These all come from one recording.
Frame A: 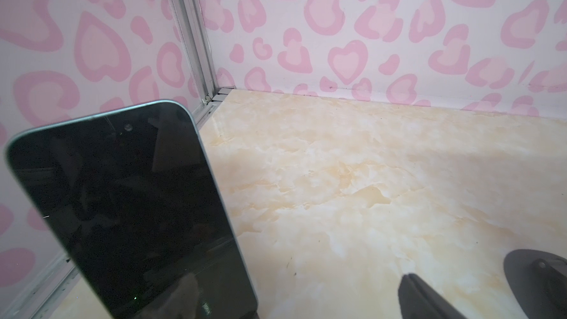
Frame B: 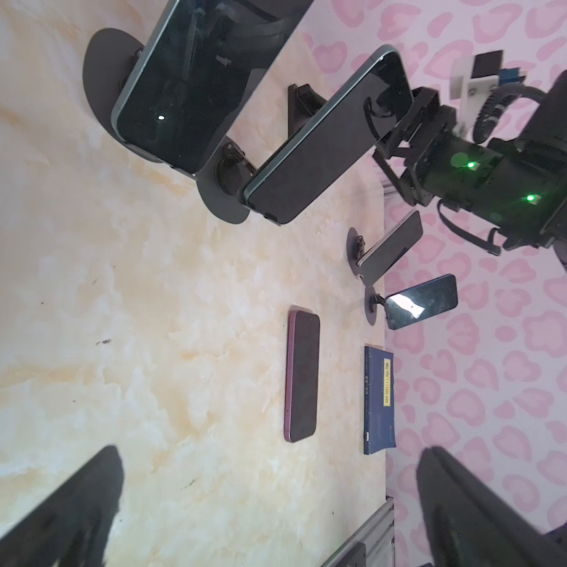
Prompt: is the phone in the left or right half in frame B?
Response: right

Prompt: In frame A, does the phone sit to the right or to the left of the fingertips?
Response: left

